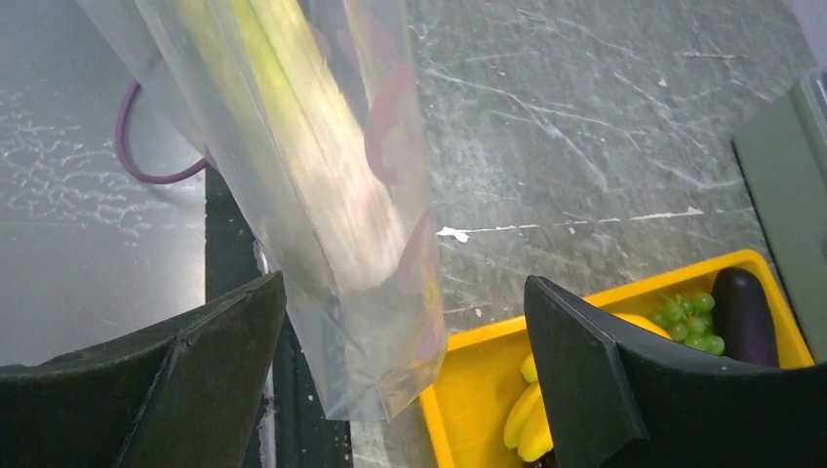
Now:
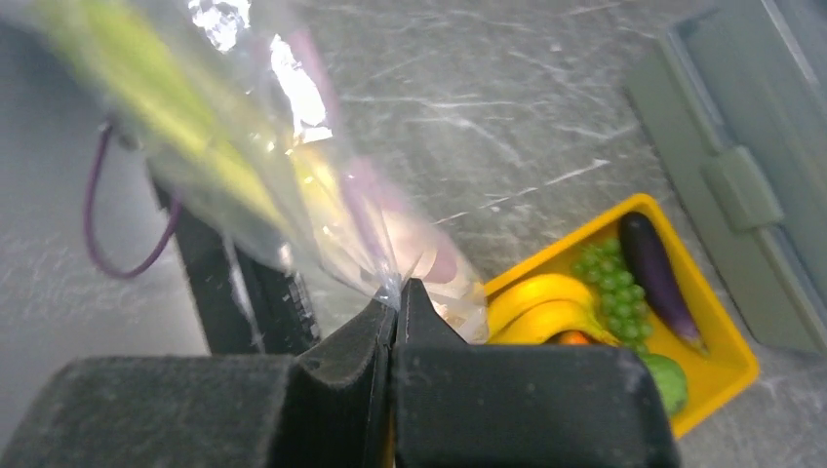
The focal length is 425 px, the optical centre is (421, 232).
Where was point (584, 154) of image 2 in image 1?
[678, 198]
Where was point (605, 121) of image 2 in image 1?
[705, 169]
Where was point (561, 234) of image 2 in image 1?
[640, 277]
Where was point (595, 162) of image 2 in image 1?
[689, 209]
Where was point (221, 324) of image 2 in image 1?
[230, 275]
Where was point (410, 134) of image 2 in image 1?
[493, 126]
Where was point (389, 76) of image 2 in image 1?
[484, 63]
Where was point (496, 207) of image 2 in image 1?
[572, 228]
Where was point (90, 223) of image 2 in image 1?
[118, 125]
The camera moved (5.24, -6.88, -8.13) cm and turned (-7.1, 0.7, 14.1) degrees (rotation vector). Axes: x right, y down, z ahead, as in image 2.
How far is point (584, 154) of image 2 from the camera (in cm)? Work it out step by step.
Match in image 1: (678, 198)
Lens distortion: small
Corrected for the turn = (678, 198) rotated by (7.1, -0.7, -14.1) degrees = (655, 82)
Shift in y = 82 - 154 = -72 px
Pixels from centre = 82 - 232 = -150 px
Depth = (focal length * move down - pixels from centre * move ahead) / shift = (425 * (-6.88) - (-150) * (-8.13)) / (-72) = (-2924 - 1219.5) / (-72) = -4143.5 / (-72) = 57.5 cm
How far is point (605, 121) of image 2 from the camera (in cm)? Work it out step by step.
Match in image 1: (705, 169)
Lens distortion: small
Corrected for the turn = (705, 169) rotated by (7.1, -0.7, -14.1) degrees = (677, 46)
Shift in y = 46 - 121 = -75 px
Pixels from centre = 46 - 232 = -186 px
Depth = (focal length * move down - pixels from centre * move ahead) / shift = (425 * (-6.88) - (-186) * (-8.13)) / (-75) = (-2924 - 1512.18) / (-75) = -4436.18 / (-75) = 59.1 cm
